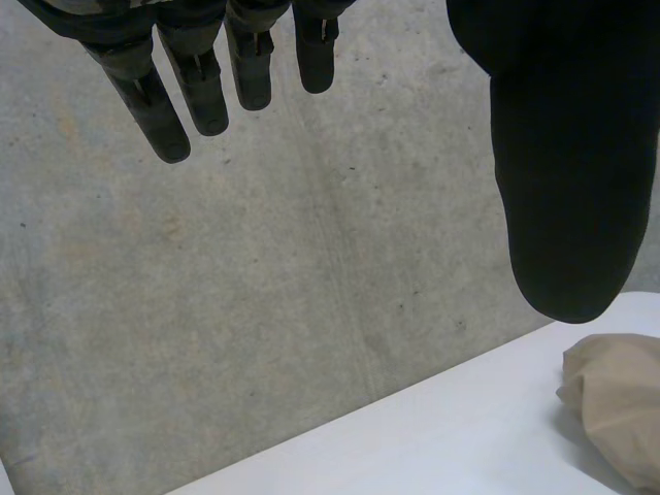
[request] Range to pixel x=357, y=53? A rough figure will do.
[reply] 73 centimetres
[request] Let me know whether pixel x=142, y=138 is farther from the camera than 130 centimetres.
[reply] No
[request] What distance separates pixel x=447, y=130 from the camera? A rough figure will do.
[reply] 79 centimetres
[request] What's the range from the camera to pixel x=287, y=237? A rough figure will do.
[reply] 70 centimetres
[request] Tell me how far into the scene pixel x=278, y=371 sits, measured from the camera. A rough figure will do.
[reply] 70 centimetres
